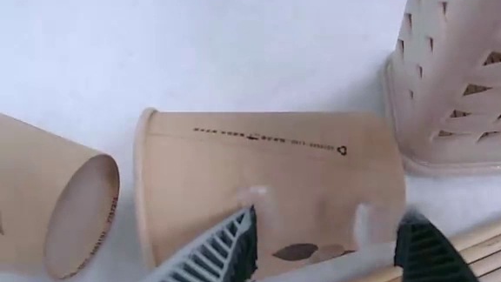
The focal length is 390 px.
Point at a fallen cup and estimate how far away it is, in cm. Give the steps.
Pixel: (260, 171)
Endpoints: (136, 194), (405, 197)
Size in pixels = √((405 - 136)² + (197 - 194)²) = 269 px
Actual size ≈ 8.4 cm
Depth = focal length · actual size / size in pixels = 390 · 8.4 / 269 = 12.2 cm
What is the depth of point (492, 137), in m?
0.150
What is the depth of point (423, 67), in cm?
14.1
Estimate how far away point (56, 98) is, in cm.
21.4
